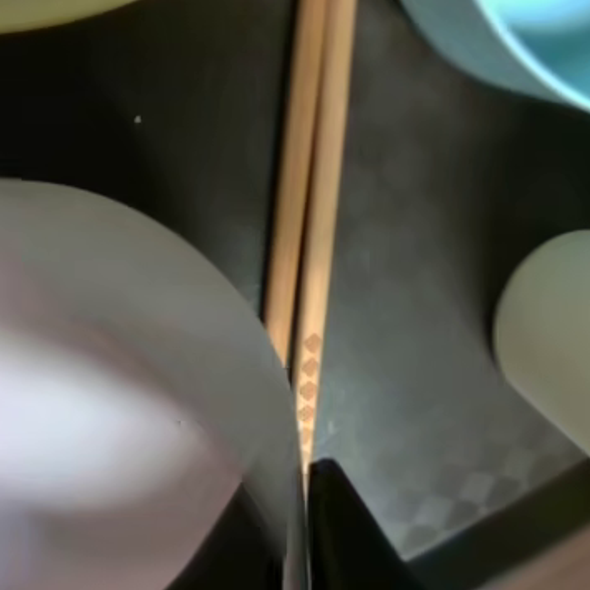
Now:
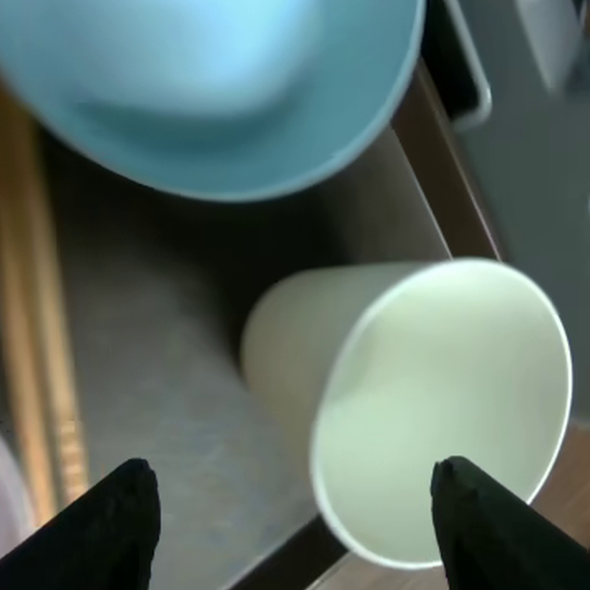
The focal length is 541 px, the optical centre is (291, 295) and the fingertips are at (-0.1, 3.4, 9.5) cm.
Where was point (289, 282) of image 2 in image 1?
[576, 244]
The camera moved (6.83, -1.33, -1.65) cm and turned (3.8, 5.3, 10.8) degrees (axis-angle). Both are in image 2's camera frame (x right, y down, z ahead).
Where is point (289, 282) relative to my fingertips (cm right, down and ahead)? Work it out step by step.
Same point in image 1: (576, 244)
Lens distortion: small
Corrected for the turn = (576, 244) rotated by (-3.8, -5.3, -10.8) degrees = (503, 236)
Disparity in x = 503 − 289 = 214 px
Pixels from centre = 503 − 291 = 212 px
Depth = (focal length × move right − pixels from centre × move ahead) ÷ disparity = (541 × 6.83 − 212 × (-1.65)) ÷ 214 = (3695.03 − (-349.8)) ÷ 214 = 4044.83 ÷ 214 = 18.9 cm
Right of the camera = (x − centre x) × depth ÷ focal length = (289 − 291) × 18.9 ÷ 541 = -0.1 cm
Down from the camera = (y − centre y) × depth ÷ focal length = (282 − 295) × 18.9 ÷ 541 = -0.5 cm
From the fingertips = (right, down, depth) − fingertips = (-0.1, -0.5, 18.9) − (-0.1, 3.4, 9.5) = (0.0, -3.9, 9.4) cm
Is that point where the fingertips would close? no
